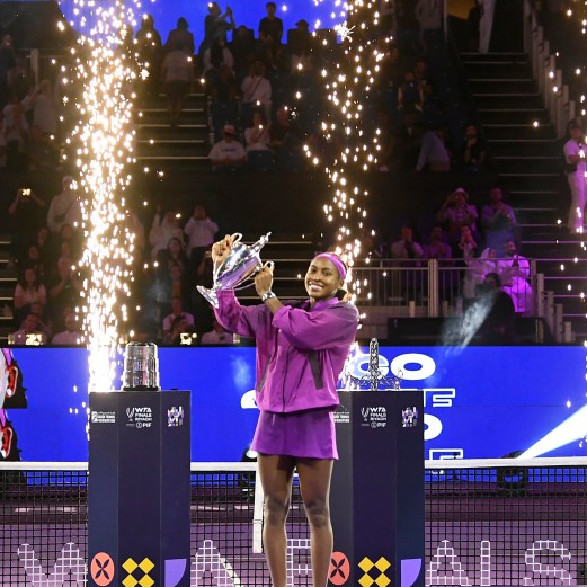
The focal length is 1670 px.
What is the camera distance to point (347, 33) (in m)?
23.2

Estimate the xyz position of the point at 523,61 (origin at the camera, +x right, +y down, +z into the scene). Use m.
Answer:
(3.34, -3.38, 24.31)

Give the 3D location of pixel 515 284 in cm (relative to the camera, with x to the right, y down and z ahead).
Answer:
(241, -10, 1814)

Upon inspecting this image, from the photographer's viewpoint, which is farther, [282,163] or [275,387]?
[282,163]

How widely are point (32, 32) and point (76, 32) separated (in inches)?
26.3

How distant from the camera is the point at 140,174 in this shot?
21075 mm

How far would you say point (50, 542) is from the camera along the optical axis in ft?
41.5

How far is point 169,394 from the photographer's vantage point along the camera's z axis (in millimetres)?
9011

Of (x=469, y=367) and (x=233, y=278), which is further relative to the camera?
(x=469, y=367)

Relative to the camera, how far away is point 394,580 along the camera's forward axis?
9.01 m

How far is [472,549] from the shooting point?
12.3m

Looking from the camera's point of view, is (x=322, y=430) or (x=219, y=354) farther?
(x=219, y=354)

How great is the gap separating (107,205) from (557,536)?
9063mm

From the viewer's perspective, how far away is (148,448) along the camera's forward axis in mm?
8918

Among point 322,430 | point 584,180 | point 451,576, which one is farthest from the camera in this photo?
point 584,180

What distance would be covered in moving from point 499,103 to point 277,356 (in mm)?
15943

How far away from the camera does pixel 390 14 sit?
919 inches

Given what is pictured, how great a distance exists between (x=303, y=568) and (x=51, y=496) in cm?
256

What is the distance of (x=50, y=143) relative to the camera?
70.1 ft

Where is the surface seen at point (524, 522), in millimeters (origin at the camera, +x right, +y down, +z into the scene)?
(1939, 1920, 14018)

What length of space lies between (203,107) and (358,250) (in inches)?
183

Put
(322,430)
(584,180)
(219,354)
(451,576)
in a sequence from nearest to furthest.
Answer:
(322,430) → (451,576) → (219,354) → (584,180)

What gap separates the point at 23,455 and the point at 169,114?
303 inches
